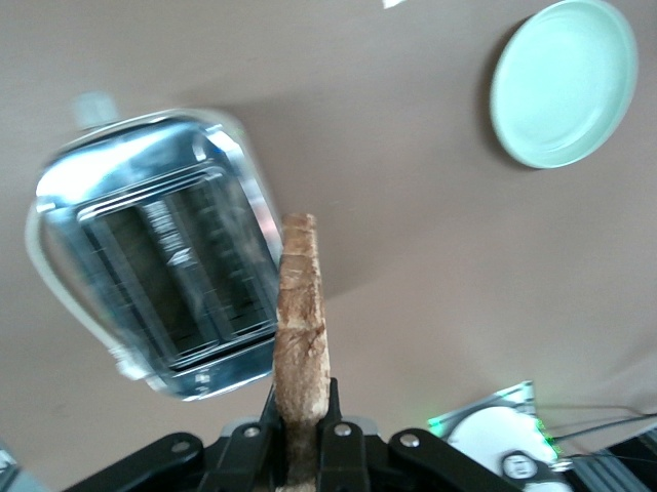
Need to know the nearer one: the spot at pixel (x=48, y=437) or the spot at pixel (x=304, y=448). The spot at pixel (x=304, y=448) is closer to the camera.
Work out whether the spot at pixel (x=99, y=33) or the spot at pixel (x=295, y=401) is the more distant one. The spot at pixel (x=99, y=33) is farther.
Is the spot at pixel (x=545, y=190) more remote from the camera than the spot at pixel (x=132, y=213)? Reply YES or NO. YES
